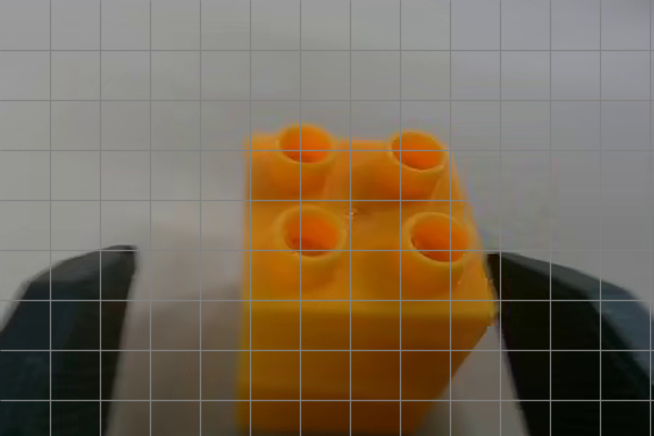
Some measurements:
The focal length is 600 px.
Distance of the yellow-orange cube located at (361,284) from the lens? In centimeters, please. 7.9
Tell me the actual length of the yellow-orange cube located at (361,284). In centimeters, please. 4.8
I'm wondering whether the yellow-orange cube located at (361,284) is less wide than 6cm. yep
